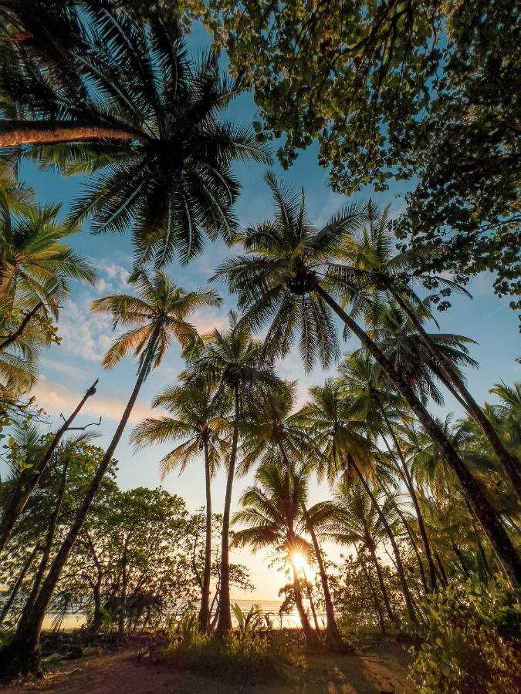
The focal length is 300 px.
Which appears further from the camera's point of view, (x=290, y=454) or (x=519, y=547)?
(x=519, y=547)

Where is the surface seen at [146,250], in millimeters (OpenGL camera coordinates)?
(-3858, 3245, -9977)

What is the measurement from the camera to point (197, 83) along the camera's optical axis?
768cm

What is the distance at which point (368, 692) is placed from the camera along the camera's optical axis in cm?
712

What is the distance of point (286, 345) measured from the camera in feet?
43.8

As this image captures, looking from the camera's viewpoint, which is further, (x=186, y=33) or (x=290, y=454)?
(x=290, y=454)

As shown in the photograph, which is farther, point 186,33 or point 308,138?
point 186,33

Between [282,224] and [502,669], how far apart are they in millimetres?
12738

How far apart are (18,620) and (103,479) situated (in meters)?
7.50

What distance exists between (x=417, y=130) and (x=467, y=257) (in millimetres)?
2128

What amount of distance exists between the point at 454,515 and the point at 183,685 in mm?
20430

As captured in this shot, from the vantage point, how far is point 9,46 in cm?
574

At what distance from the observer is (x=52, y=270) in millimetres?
12164

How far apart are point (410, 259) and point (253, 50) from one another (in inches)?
162

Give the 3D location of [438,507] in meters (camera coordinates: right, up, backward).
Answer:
(13.31, -12.07, -22.16)

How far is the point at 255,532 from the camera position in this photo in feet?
53.0

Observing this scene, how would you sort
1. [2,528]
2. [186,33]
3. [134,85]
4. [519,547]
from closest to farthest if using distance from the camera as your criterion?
[186,33], [134,85], [2,528], [519,547]

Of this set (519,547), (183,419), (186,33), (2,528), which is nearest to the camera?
(186,33)

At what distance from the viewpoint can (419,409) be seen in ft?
24.8

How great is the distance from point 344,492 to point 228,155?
66.2 feet

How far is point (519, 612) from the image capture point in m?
3.39

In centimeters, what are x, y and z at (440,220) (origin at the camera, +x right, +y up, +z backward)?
(297, 210, -488)

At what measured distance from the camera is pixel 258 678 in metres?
7.56
